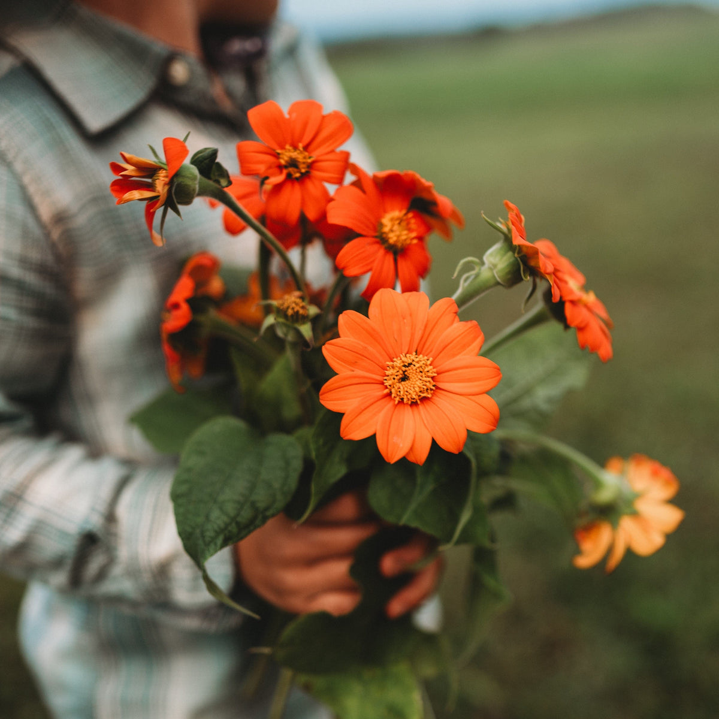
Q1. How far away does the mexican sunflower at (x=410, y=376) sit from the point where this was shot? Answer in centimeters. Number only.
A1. 35.7

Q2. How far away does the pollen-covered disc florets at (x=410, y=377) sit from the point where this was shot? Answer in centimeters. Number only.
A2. 35.6

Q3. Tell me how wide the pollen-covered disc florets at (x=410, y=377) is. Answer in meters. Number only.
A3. 0.019

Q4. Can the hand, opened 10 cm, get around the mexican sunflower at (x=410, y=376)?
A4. Yes

